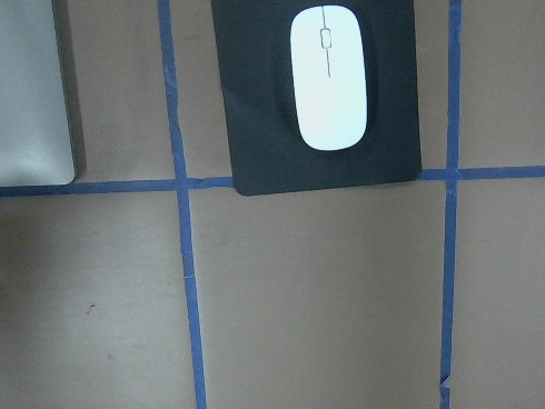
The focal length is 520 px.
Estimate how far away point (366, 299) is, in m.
0.48
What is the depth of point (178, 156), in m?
0.45
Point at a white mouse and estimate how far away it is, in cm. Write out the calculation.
Location: (325, 33)
Opposite edges: (294, 81), (364, 75)
Apparent size = sqrt((364 - 294)^2 + (81 - 75)^2) = 70 px
Physical size: about 5.6 cm
Distance = focal length * physical size / apparent size = 520 * 5.6 / 70 = 41.6 cm
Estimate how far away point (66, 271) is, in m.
0.48
